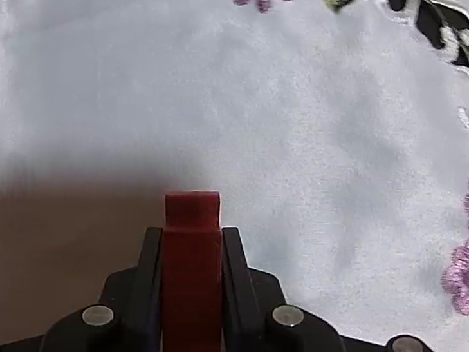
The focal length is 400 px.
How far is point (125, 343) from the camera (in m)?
0.070
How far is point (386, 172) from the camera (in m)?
0.132
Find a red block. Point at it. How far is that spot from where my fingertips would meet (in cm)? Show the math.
Where the fingertips would meet: pixel (194, 243), depth ≈ 12.9 cm
Red block: pixel (190, 243), depth ≈ 9.7 cm
Ahead = object depth − fingertip depth = 9.7 − 12.9 = -3.2 cm
Right of the fingertips ≈ -0.1 cm
Down from the fingertips ≈ -0.9 cm
Distance = √(ahead² + right² + down²) = √((-3.2)² + (-0.1)² + (-0.9)²) = 3.3 cm
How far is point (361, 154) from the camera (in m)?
0.136
